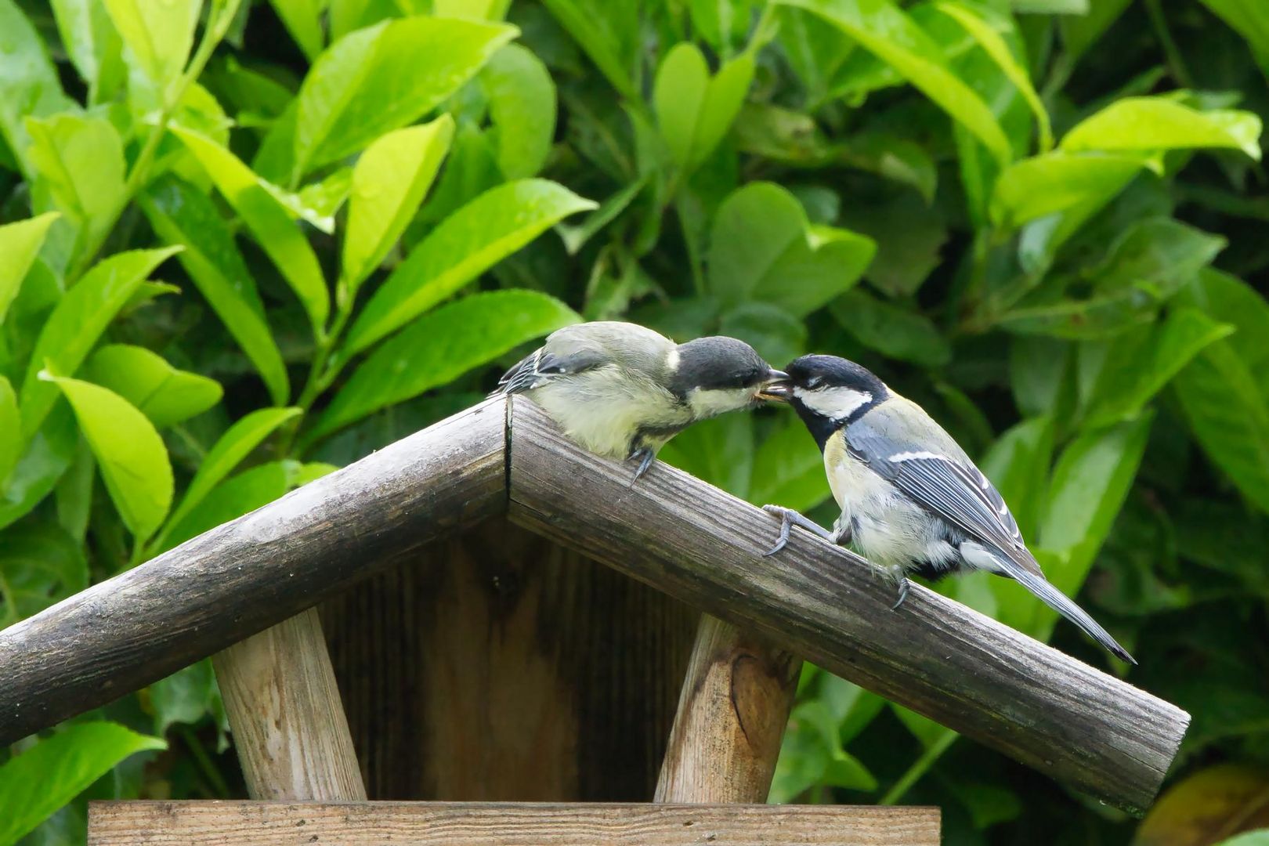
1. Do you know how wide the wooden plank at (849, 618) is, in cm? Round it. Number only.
3
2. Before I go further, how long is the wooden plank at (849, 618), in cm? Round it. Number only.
23
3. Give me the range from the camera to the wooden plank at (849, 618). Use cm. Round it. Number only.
63
